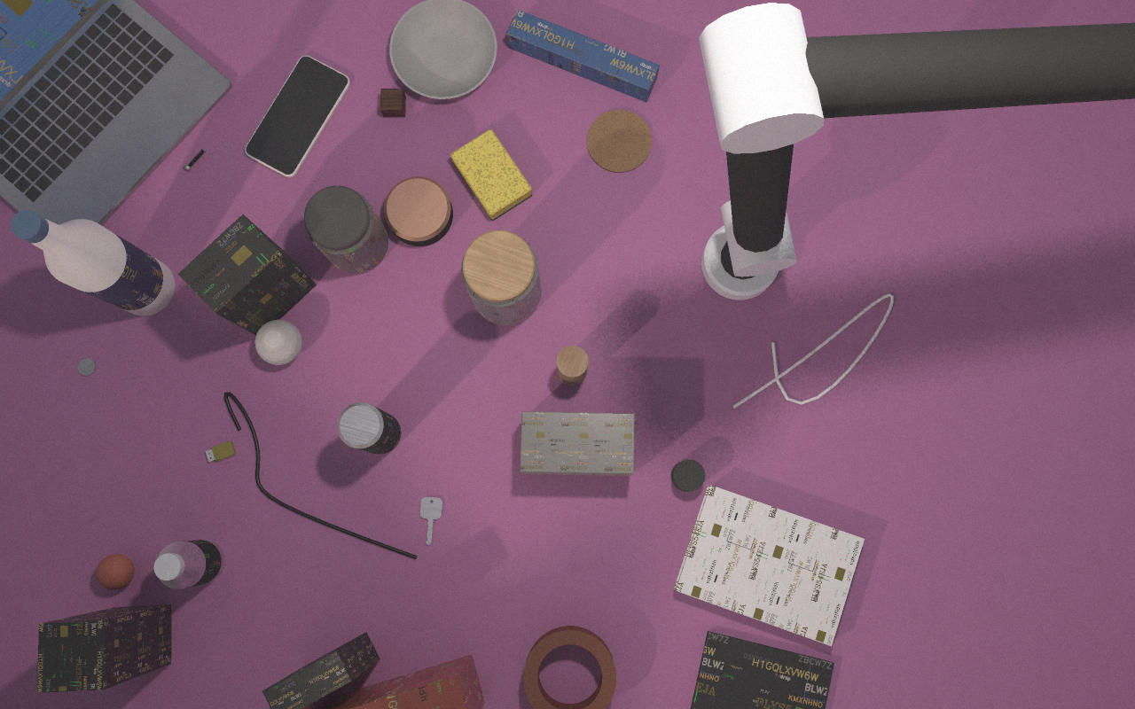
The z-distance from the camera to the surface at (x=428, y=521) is 4.3 ft.
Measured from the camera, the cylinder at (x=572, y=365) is 4.1 ft away.
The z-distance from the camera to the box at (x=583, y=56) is 4.4 ft.
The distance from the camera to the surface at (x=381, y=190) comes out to 4.5 ft.
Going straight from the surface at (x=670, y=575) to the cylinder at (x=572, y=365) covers 1.0 ft.
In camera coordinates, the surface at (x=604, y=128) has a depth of 4.5 ft.
